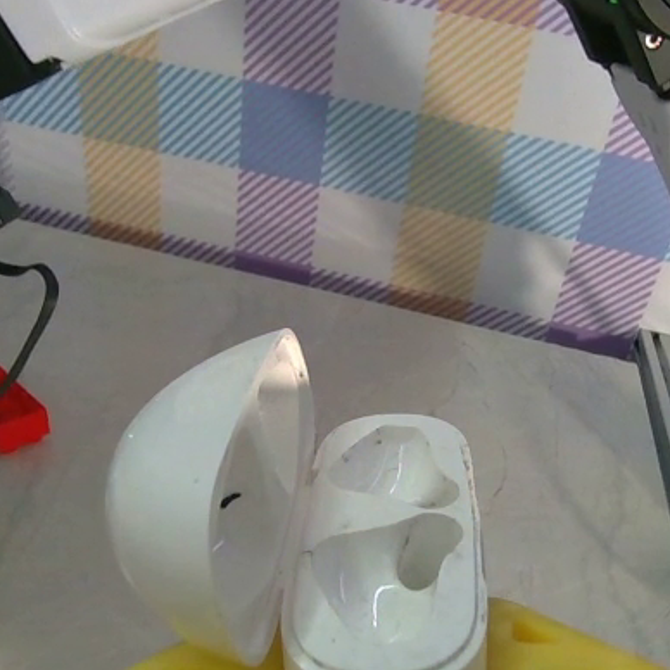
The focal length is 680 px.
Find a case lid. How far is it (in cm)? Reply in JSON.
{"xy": [211, 463], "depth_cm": 6.1}
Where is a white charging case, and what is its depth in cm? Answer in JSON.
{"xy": [242, 532], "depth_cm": 7.2}
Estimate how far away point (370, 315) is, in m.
0.63
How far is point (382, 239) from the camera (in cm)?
70.7
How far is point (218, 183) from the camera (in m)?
0.71
